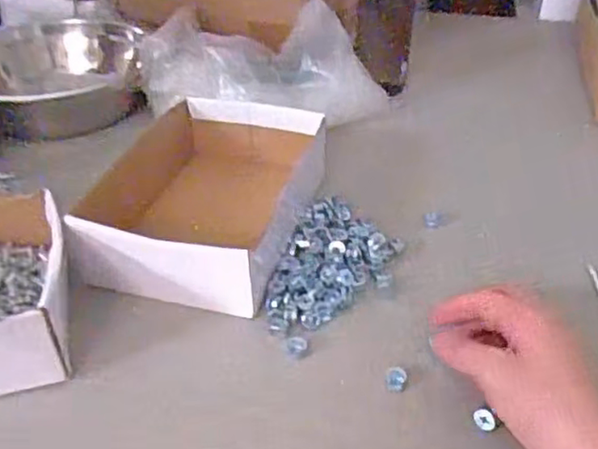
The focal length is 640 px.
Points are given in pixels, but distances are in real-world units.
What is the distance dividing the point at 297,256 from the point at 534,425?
23.6 centimetres

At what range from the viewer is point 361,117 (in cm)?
69.9

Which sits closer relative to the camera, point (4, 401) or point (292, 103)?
point (4, 401)

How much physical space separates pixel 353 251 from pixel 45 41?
514 mm

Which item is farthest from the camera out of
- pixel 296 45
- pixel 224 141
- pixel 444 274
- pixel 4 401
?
pixel 296 45

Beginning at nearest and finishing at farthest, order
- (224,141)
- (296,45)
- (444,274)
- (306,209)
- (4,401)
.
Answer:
1. (4,401)
2. (444,274)
3. (306,209)
4. (224,141)
5. (296,45)

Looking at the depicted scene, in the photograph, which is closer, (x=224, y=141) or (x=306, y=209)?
(x=306, y=209)

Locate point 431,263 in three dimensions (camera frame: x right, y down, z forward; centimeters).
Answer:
(11.1, 3.2, 53.0)

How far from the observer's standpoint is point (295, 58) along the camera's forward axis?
72.5 cm

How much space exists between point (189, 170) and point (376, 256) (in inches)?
8.74

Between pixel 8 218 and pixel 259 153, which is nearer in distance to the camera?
pixel 8 218

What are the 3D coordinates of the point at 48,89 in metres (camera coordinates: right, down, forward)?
(-0.314, -0.169, 0.803)

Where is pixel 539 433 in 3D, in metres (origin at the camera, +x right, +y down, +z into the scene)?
(0.135, 0.117, 0.354)

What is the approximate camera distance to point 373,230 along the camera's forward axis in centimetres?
55.4

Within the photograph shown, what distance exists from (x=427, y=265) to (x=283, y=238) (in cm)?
12.7

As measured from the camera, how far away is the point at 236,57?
0.71 metres

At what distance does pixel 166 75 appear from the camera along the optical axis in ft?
2.27

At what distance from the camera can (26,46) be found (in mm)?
787

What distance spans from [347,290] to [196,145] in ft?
0.78

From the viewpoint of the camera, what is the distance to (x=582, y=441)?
1.123 ft

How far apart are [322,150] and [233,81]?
132 mm

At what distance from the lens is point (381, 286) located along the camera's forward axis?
0.51 meters

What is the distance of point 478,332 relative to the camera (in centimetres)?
40.4
